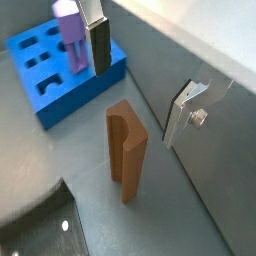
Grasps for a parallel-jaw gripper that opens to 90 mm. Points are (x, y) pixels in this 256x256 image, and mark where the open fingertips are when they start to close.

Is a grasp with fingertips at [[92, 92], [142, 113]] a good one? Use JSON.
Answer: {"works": false, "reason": "slips"}

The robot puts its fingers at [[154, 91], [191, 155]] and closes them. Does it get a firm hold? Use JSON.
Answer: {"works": false, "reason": "misses"}

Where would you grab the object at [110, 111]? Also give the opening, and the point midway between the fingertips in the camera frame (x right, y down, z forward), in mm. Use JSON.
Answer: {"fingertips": [[98, 127], [155, 153]], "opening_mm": 78, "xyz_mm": [2, 11, 198]}

